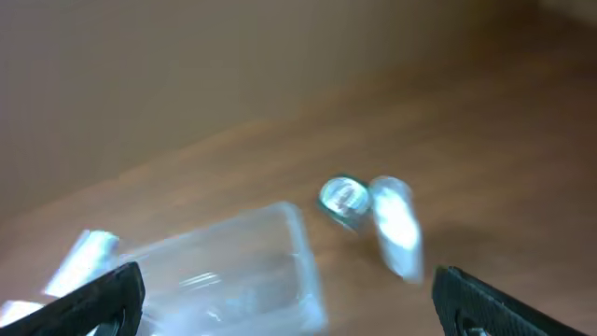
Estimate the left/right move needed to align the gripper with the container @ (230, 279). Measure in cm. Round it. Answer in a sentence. The arm's lateral step to align the jaws with the container @ (230, 279) is 9 cm left.
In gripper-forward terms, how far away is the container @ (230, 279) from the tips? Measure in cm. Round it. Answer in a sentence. The forward distance from the fingertips along the approach axis to the container @ (230, 279) is 25 cm.
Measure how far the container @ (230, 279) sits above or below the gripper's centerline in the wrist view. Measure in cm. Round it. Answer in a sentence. On the wrist cam picture, the container @ (230, 279) is away from where the fingers aim, vertically, by 25 cm down.
